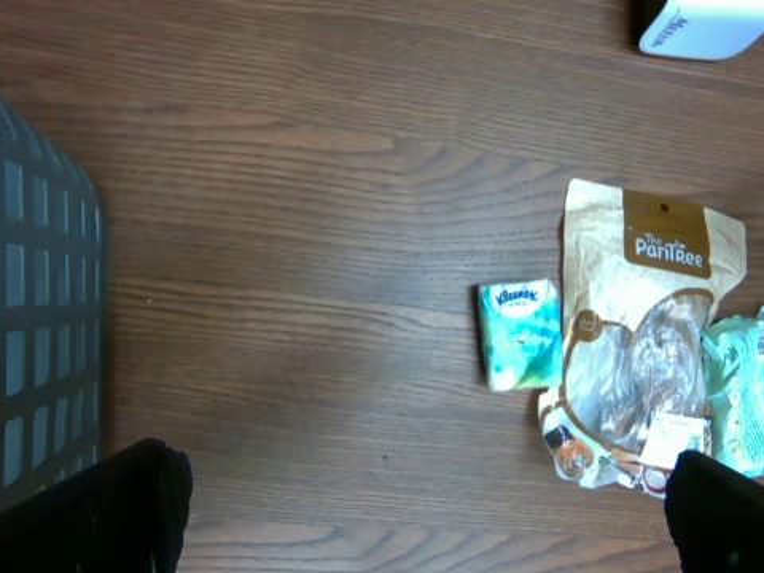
<question>Teleop check — nudging the hand 11 inches forward, would it still be short of the grey basket at (8, 222)?</question>
<answer>No</answer>
<question>Teleop check — nudging the hand 5 inches forward, would it still be short of the teal packet at (758, 427)?</question>
<answer>Yes</answer>
<question>Is the grey basket at (8, 222) on the left or right of the gripper as seen in the photo?</question>
<answer>Left</answer>
